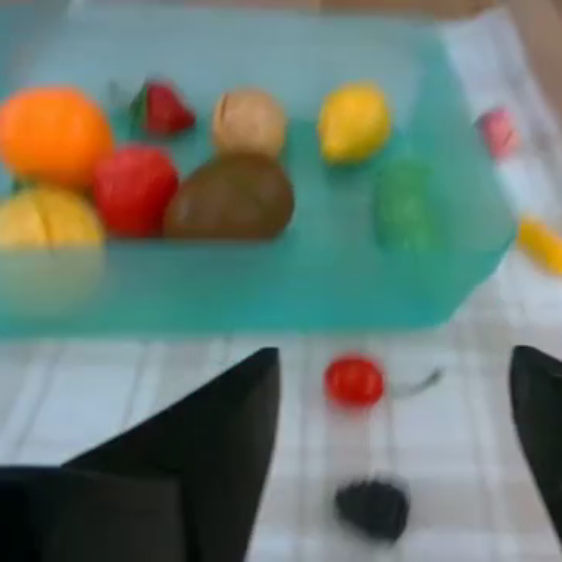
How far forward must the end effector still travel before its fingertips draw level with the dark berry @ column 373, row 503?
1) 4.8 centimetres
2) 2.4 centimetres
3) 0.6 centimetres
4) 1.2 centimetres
1)

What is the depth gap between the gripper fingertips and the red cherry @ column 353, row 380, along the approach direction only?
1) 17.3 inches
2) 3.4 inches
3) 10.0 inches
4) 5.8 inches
2)

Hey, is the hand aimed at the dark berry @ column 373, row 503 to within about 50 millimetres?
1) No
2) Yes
1)

